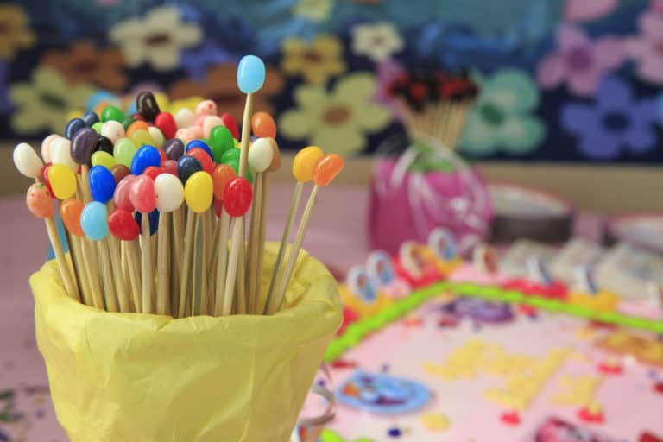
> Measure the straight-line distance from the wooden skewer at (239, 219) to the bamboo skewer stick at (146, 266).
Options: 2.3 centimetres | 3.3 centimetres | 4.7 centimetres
4.7 centimetres
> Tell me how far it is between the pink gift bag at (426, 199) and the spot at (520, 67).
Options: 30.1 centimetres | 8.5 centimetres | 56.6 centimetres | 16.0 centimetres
56.6 centimetres
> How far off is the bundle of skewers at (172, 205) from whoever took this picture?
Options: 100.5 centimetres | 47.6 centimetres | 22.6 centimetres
47.6 centimetres
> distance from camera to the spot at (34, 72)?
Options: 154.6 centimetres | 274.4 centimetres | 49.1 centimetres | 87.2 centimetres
154.6 centimetres
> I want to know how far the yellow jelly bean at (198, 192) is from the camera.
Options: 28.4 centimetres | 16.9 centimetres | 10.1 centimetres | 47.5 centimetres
47.5 centimetres
